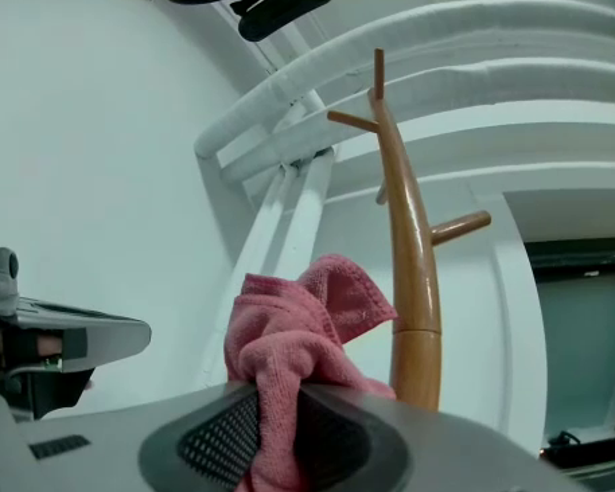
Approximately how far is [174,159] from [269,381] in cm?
82.5

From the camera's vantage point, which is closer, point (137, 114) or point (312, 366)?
point (312, 366)

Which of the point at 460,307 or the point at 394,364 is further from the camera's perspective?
the point at 460,307

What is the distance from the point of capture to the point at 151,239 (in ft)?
1.692

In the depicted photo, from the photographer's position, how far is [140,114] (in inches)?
20.90

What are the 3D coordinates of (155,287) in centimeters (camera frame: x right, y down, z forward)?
(-45.1, 10.8, 49.5)

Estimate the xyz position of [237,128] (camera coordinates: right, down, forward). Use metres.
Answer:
(-0.212, -0.387, 0.603)

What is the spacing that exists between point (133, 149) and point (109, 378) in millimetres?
686

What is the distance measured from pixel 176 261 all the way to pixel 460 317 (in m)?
0.818

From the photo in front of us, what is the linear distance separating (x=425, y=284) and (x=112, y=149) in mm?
797

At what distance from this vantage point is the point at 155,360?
424 millimetres

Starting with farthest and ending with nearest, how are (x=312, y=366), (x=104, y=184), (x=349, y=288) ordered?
(x=104, y=184), (x=349, y=288), (x=312, y=366)

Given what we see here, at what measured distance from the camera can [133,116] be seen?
1.667ft

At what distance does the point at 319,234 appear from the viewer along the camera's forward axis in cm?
76.9

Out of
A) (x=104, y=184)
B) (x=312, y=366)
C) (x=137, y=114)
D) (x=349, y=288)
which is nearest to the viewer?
(x=312, y=366)

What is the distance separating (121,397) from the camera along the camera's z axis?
0.296 m

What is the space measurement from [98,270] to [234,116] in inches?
23.57

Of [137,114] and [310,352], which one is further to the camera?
[137,114]

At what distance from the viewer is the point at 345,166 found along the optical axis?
2.362 feet

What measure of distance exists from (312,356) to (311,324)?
0.055 ft

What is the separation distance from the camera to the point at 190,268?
62.3 cm

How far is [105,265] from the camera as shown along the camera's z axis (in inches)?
14.86

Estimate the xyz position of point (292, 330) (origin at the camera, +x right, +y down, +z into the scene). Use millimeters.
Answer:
(-7, 42, 96)
